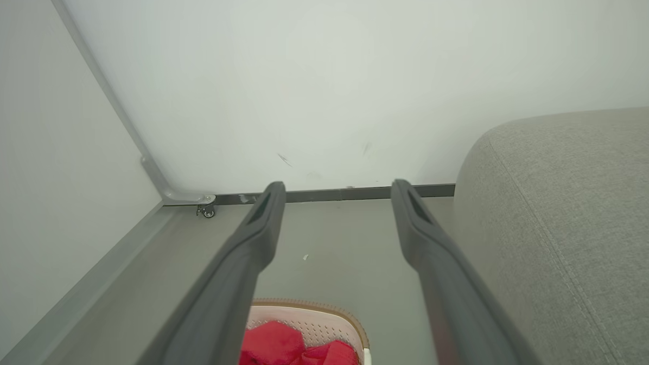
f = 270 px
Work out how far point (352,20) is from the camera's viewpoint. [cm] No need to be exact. 57 centimeters.
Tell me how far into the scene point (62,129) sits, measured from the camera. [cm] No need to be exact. 66 centimeters.
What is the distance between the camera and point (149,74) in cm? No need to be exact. 73 centimeters.
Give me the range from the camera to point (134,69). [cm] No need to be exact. 73 centimeters.
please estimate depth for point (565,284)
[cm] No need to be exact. 22 centimeters.
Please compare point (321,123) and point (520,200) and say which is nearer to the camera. Point (520,200).
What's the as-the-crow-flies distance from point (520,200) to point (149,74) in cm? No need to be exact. 89 centimeters.
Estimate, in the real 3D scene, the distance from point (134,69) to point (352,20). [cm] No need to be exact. 61 centimeters.
